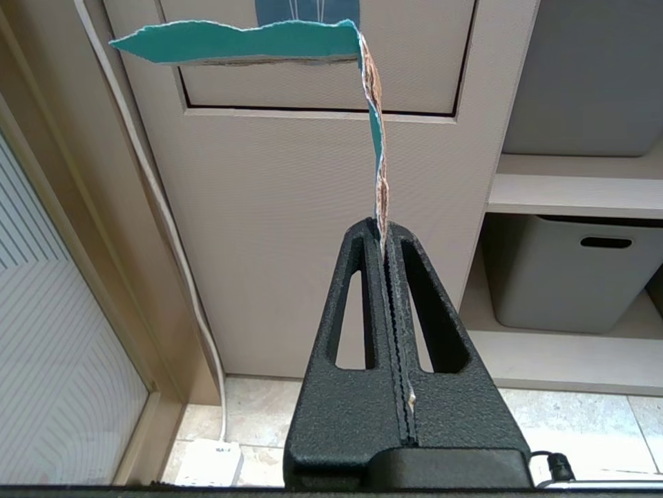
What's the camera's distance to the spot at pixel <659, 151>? Estimated at 64 centimeters.
